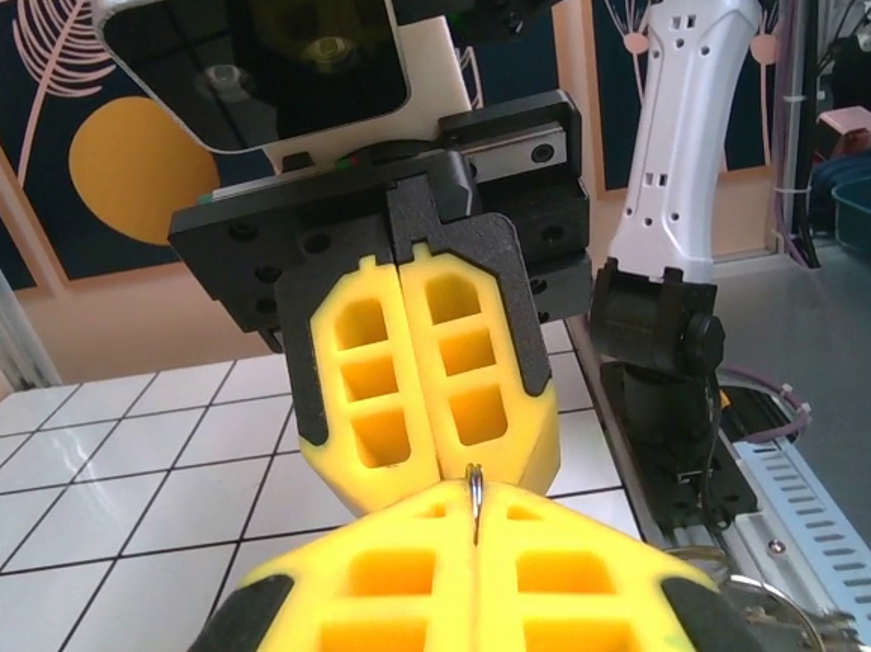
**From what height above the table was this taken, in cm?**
~34.0 cm

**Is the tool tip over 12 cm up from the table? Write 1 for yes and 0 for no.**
1

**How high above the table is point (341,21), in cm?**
~34.2 cm

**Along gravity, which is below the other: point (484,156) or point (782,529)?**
Point (782,529)

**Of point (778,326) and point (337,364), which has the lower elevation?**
Point (778,326)

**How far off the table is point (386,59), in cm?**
~33.4 cm

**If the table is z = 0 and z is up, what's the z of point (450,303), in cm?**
~28.5 cm

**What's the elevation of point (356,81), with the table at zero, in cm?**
~33.1 cm

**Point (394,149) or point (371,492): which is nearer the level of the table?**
Point (371,492)

